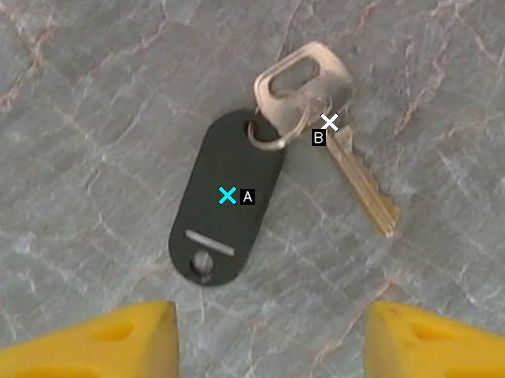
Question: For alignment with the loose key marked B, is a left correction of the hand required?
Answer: No

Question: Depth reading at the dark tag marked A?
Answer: Around 16.0 cm

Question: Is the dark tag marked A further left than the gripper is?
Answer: Yes

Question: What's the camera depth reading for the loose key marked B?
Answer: Around 15.8 cm

